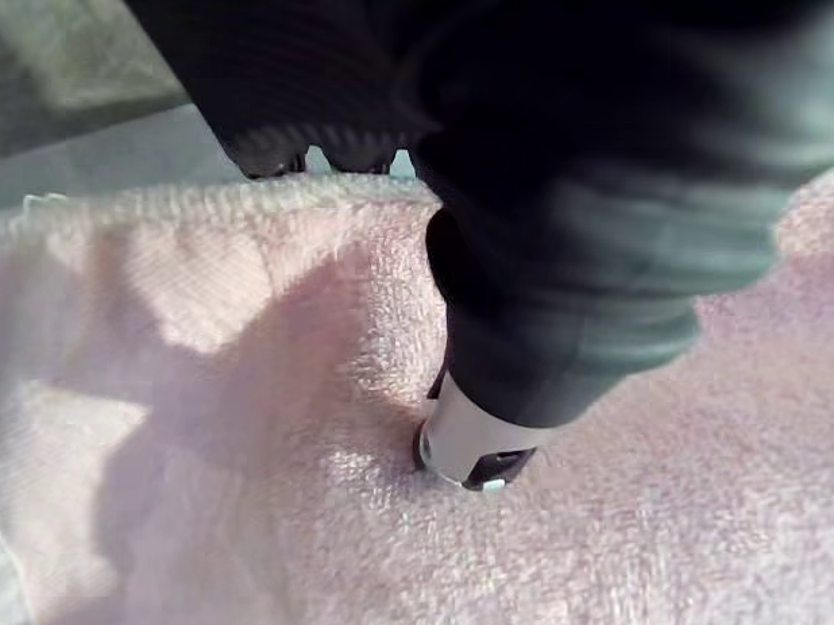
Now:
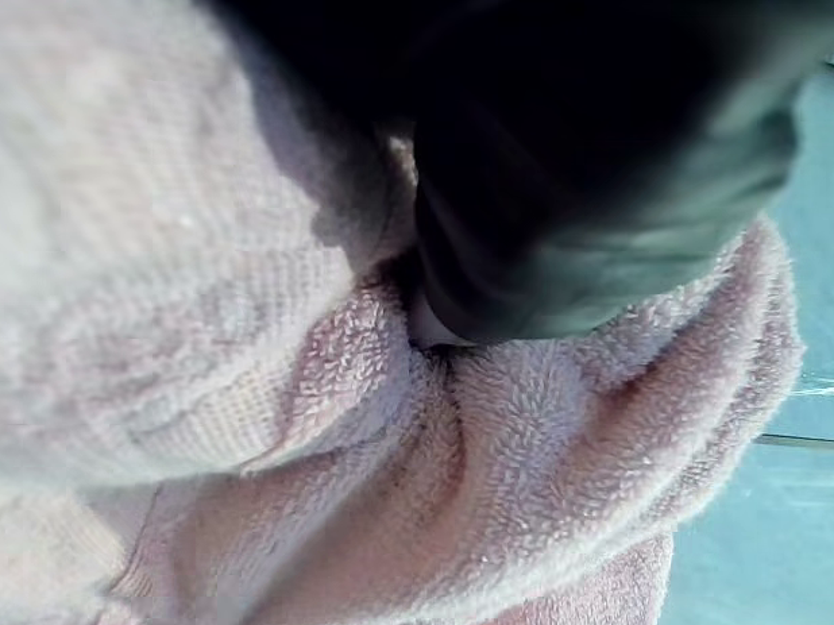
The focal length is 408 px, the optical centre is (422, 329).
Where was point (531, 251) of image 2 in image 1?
moved
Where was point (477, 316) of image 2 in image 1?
moved
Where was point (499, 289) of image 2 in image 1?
moved
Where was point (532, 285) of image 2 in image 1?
moved
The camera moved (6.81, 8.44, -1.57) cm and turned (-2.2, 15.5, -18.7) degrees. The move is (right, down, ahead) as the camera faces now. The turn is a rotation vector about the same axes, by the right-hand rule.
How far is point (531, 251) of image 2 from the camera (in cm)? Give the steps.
In image 1: it moved, so can't triangulate
Depth by eye ≈ 6.8 cm
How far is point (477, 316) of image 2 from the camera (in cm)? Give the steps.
In image 1: it moved, so can't triangulate
Depth by eye ≈ 7.3 cm
